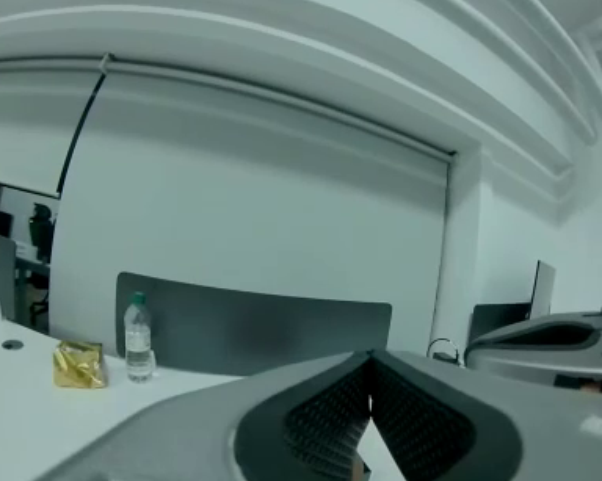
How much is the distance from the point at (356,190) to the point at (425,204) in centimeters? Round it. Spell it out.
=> thirty-eight centimetres
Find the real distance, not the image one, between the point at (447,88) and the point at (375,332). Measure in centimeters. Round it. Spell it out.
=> one hundred eighteen centimetres
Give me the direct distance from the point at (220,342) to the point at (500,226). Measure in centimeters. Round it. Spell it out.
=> one hundred thirty-four centimetres
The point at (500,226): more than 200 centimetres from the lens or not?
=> no
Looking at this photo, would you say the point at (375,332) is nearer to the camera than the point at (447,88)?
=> yes
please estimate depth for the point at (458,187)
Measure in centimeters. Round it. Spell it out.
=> one hundred two centimetres
